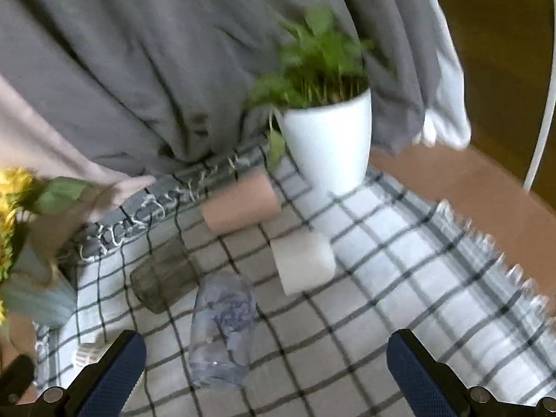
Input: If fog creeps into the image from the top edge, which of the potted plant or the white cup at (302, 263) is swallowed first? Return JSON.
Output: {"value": "the potted plant"}
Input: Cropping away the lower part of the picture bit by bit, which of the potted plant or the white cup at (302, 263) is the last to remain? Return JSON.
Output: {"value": "the potted plant"}
